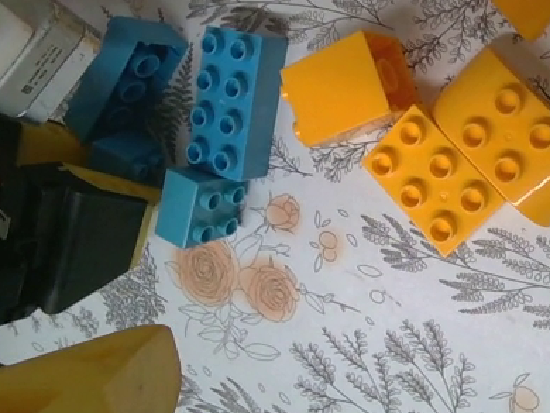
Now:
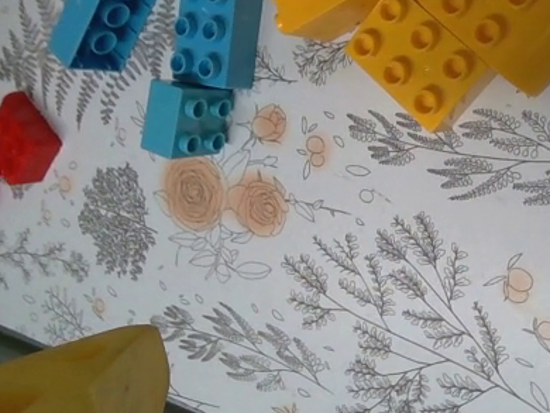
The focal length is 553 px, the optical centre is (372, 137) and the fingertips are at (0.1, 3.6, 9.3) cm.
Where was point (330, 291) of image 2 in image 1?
[337, 382]
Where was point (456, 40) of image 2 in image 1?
[474, 170]
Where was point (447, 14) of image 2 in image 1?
[467, 145]
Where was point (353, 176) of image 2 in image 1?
[364, 276]
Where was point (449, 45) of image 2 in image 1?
[466, 174]
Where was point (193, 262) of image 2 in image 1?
[202, 336]
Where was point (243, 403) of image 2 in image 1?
out of view
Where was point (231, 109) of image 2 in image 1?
[245, 194]
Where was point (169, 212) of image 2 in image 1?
[180, 283]
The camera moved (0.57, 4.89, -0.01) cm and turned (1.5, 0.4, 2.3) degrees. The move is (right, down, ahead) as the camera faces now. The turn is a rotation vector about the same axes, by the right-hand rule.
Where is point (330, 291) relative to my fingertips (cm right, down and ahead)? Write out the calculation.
Same point in image 1: (337, 382)
Lens distortion: small
Without the rotation = (337, 382) rotated by (-1.5, -0.4, -2.3) degrees = (343, 401)
Shift in y = 401 - 291 = 110 px
Pixels from centre = 401 - 137 = 264 px
Depth = (focal length * move down - pixels from centre * move ahead) / shift = (553 * 4.89 - 264 * (-0.01)) / 110 = (2704.17 - (-2.64)) / 110 = 2706.81 / 110 = 24.6 cm
Right of the camera = (x - centre x) * depth / focal length = (330 - 372) * 24.6 / 553 = -1.9 cm
Down from the camera = (y - centre y) * depth / focal length = (291 - 137) * 24.6 / 553 = 6.9 cm
Offset = (right, down, depth) - fingertips = (-1.9, 6.9, 24.6) - (0.1, 3.6, 9.3) = (-2.0, 3.3, 15.3) cm
Between the fingers? no
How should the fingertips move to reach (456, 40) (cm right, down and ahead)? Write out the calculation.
Same point in image 1: (474, 170)
Lens distortion: small
Without the rotation = (474, 170) rotated by (-1.5, -0.4, -2.3) degrees = (472, 180)
Shift in y = 180 - 40 = 140 px
Pixels from centre = 180 - 137 = 43 px
Depth = (focal length * move down - pixels from centre * move ahead) / shift = (553 * 4.89 - 43 * (-0.01)) / 140 = (2704.17 - (-0.43)) / 140 = 2704.6 / 140 = 19.3 cm
Right of the camera = (x - centre x) * depth / focal length = (456 - 372) * 19.3 / 553 = 2.9 cm
Down from the camera = (y - centre y) * depth / focal length = (40 - 137) * 19.3 / 553 = -3.4 cm
Offset = (right, down, depth) - fingertips = (2.9, -3.4, 19.3) - (0.1, 3.6, 9.3) = (2.8, -7.0, 10.0) cm
Between the fingers? no
